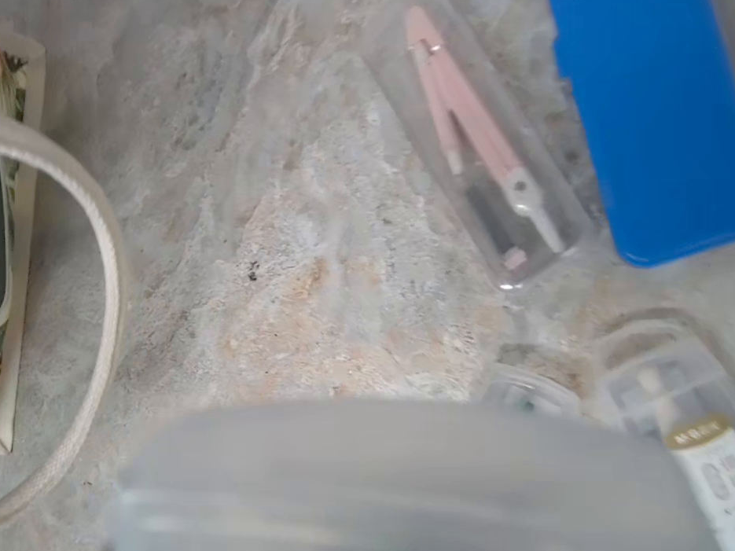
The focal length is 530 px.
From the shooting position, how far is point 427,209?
270mm

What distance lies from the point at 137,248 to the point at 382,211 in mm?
190

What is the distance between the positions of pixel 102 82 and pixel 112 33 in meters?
0.03

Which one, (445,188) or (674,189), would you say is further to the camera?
(445,188)

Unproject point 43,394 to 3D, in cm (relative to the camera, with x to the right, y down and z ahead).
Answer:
(-26.2, 9.1, 41.7)

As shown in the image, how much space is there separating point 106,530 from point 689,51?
17.26 inches

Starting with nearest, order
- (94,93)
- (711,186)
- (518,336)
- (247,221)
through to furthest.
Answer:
(711,186) → (518,336) → (247,221) → (94,93)

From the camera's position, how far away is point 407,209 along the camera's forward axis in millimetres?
276

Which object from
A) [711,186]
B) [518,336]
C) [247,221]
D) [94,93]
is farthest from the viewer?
[94,93]

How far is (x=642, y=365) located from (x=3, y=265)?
41.2 centimetres

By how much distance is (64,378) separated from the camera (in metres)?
0.41

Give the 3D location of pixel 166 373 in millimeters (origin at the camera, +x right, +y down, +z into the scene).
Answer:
(-137, 64, 353)

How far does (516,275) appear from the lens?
0.810ft

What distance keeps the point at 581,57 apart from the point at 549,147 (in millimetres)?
34

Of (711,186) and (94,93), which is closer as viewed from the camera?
(711,186)

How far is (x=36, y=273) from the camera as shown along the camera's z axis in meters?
0.42

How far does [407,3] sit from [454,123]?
0.06m

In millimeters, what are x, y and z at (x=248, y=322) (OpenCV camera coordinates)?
(-73, 29, 322)

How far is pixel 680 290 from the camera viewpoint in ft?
0.71

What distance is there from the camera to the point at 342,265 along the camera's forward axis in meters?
0.29

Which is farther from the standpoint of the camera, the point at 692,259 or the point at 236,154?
the point at 236,154

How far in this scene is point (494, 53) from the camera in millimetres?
259

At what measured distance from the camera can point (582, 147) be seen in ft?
0.78
